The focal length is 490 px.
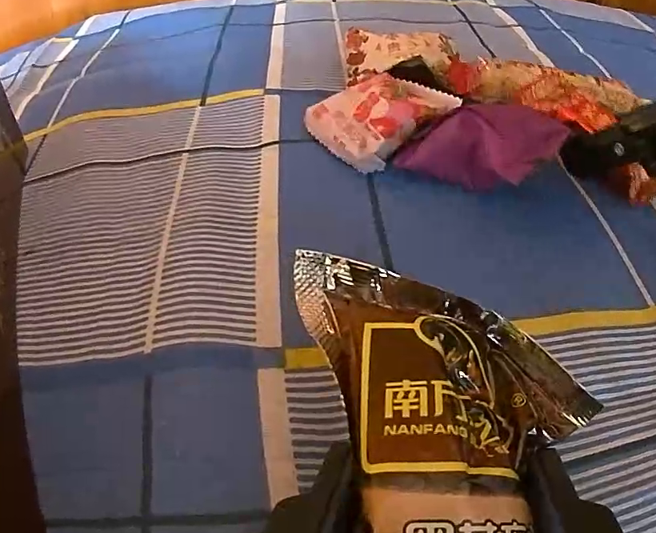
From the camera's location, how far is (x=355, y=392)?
0.10 meters

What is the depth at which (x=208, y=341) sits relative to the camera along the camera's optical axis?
0.15m

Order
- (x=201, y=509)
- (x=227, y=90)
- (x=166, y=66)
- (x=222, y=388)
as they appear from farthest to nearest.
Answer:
(x=166, y=66), (x=227, y=90), (x=222, y=388), (x=201, y=509)

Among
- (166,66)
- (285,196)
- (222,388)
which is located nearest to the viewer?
(222,388)

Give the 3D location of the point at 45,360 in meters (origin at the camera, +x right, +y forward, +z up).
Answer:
(-0.097, 0.144, -0.027)

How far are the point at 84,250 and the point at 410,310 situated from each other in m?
0.13

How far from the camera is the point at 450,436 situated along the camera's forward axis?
9.4cm

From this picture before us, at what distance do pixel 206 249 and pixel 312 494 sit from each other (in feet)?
0.35

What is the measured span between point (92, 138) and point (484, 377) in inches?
8.86

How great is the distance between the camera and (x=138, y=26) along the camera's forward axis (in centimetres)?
34.1

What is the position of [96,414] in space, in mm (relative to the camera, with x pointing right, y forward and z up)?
(-71, 131, -40)

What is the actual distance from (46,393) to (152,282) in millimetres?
53

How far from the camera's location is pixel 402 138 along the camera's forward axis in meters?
0.20

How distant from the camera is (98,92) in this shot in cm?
26.6

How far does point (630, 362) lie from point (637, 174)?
9.0 centimetres

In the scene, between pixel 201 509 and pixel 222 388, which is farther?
pixel 222 388

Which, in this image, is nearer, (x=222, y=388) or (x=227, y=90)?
(x=222, y=388)

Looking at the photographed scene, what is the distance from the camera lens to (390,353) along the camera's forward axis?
108mm

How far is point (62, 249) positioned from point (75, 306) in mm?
34

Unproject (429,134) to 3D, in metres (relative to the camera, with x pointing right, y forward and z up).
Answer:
(0.039, 0.191, 0.054)

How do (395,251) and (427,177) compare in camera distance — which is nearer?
(395,251)

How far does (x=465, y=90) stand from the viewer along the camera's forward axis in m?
0.22

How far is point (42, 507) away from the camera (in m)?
0.11
